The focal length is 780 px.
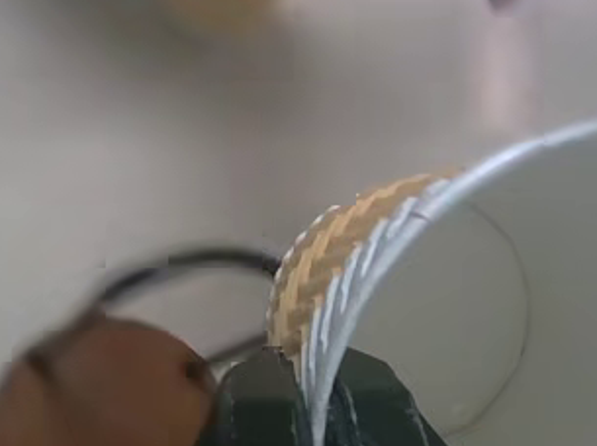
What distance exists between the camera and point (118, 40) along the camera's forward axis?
1.192 feet

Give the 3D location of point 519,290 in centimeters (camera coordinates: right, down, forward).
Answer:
(3.9, 1.2, 14.2)

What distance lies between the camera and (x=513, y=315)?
0.473 ft

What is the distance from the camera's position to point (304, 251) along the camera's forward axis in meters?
0.102

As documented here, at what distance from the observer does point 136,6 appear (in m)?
0.374

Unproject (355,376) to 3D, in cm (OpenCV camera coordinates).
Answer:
(0.6, 1.5, 7.6)

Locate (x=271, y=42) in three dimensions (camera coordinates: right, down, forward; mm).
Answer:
(-15, -92, 407)

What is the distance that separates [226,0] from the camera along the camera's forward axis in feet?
1.192

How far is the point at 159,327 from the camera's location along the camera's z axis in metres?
0.317

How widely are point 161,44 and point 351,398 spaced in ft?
1.066

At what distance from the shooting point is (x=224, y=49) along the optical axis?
0.391 meters

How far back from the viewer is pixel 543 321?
0.142m

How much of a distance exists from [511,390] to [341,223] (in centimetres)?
6.8

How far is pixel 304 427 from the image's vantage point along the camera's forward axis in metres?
0.071
